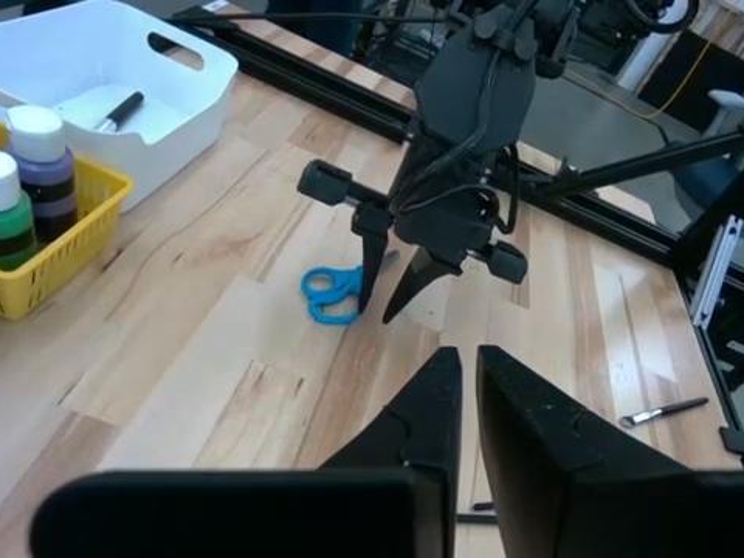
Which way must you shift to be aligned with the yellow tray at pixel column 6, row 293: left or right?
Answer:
left
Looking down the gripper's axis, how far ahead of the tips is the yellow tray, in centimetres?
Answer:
16.2
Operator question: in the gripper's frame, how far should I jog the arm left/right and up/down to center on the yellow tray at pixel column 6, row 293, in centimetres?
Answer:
left: 24.7, down: 4.5
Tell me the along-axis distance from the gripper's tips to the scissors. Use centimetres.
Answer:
30.5
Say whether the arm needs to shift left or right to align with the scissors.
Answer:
left
